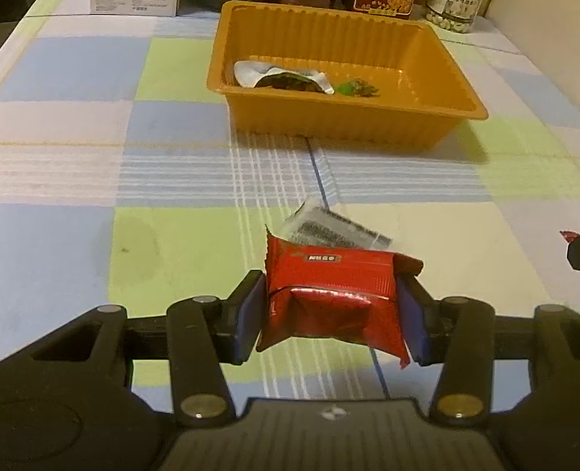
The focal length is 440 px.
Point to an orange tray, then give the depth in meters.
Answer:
(344, 132), 0.419 meters

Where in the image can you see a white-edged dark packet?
[280,78]

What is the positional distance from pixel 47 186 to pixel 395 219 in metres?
0.304

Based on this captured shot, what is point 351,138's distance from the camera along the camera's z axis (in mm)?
428

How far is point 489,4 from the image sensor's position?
0.747 m

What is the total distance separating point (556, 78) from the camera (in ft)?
2.014

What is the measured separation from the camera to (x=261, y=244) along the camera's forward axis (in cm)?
33.7

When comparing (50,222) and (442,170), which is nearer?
(50,222)

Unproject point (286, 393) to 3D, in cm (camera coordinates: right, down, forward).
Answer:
(-0.4, 10.0, 26.5)

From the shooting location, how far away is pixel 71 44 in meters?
0.474

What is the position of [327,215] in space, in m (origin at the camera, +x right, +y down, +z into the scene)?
(0.029, -0.015, 0.339)

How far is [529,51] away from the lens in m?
0.665

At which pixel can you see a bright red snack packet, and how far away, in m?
(336, 299), 0.142 m

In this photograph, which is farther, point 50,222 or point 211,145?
point 211,145

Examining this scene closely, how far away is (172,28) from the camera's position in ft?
1.754

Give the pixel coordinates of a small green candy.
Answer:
(359, 88)

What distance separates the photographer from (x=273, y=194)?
37.5cm

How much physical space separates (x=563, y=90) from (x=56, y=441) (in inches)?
30.81

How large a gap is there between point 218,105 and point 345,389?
31.0 centimetres

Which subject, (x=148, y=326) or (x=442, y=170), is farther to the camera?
(x=442, y=170)

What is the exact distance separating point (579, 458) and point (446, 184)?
0.395m
